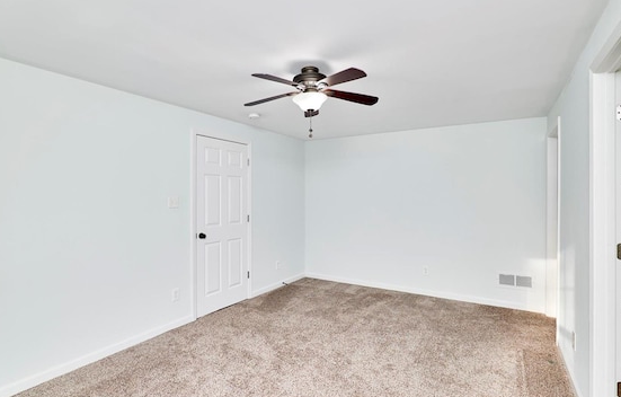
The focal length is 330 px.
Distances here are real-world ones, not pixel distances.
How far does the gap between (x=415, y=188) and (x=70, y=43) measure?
158 inches

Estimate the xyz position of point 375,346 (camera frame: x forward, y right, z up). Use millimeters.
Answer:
(2986, 603, -1363)

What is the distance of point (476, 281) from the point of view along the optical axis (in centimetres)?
421

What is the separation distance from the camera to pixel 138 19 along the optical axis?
177cm

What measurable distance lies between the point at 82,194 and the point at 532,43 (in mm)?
3447

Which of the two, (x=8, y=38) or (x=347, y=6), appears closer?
(x=347, y=6)

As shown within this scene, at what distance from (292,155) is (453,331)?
3.33 m

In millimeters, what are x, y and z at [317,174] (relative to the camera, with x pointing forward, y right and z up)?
(5446, 117, 401)

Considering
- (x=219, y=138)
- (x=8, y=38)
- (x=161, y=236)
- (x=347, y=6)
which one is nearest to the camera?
(x=347, y=6)

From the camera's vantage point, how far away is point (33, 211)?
245cm

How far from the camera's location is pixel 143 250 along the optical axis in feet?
10.4

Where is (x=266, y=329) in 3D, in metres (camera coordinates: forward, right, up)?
(3.38, -0.45, -1.36)

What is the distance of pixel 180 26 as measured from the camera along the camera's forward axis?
184 cm

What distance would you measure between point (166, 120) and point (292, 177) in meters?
2.29

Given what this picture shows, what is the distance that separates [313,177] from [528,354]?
366 centimetres

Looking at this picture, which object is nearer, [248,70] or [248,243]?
[248,70]

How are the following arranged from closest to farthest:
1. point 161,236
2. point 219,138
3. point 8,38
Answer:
point 8,38 → point 161,236 → point 219,138

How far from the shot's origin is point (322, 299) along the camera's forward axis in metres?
4.35

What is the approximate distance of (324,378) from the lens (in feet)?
8.09

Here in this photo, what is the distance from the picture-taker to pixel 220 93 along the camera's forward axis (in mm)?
3016

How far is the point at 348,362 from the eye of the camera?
106 inches

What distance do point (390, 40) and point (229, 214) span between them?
9.49 ft

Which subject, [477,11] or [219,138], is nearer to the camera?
[477,11]
